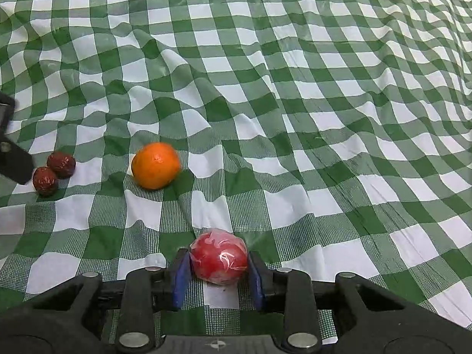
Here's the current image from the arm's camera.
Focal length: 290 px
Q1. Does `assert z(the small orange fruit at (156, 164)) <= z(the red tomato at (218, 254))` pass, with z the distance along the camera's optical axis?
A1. no

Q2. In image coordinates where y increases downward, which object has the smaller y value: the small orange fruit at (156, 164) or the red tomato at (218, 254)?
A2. the small orange fruit

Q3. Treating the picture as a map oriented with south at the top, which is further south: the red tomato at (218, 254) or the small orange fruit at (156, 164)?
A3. the small orange fruit

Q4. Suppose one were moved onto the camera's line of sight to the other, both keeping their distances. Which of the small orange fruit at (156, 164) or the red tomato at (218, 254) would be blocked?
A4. the small orange fruit

